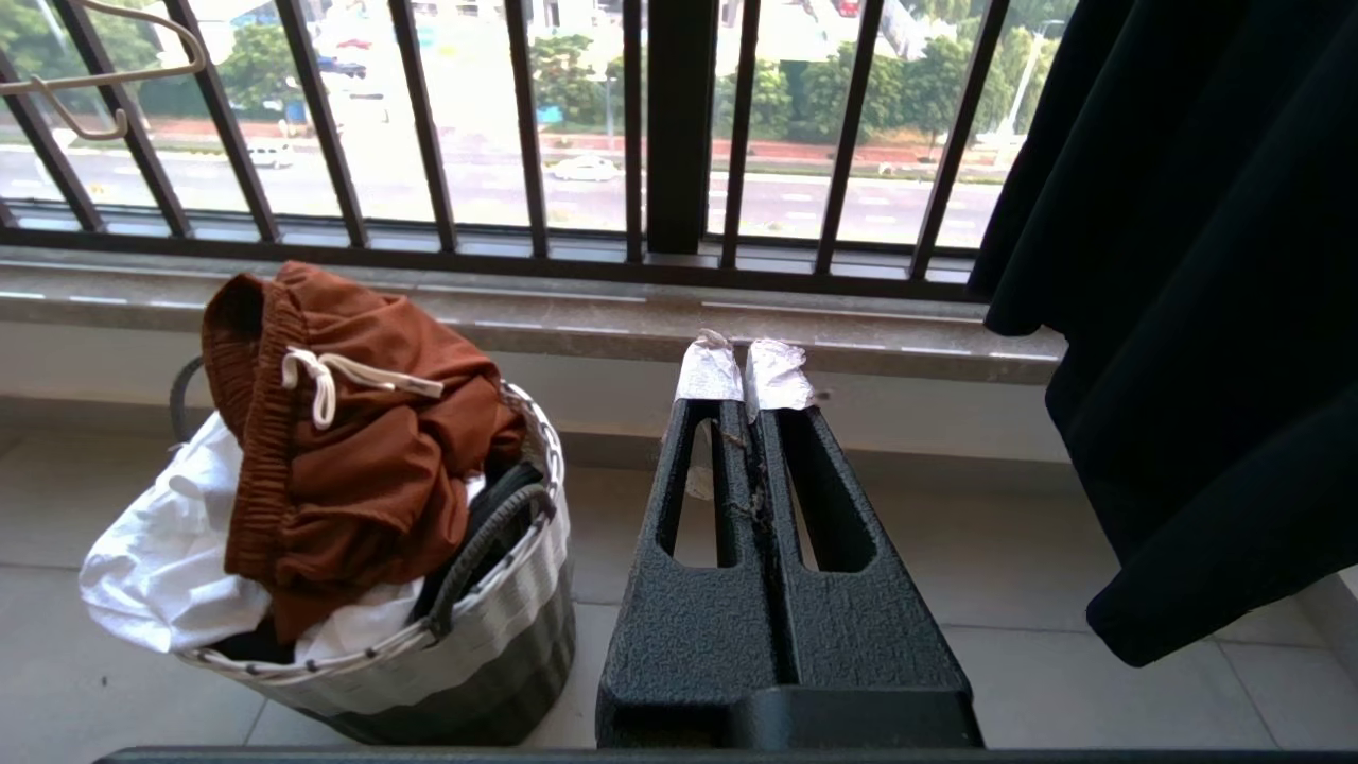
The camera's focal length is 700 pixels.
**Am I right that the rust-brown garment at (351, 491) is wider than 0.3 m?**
no

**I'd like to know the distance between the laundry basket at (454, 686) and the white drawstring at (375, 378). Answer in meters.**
Estimated: 0.282 m.

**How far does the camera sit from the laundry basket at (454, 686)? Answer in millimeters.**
Looks like 617 mm.

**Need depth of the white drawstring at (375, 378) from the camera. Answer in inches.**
Looks like 23.0 in.

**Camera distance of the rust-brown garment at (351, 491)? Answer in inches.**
Approximately 21.4 in.

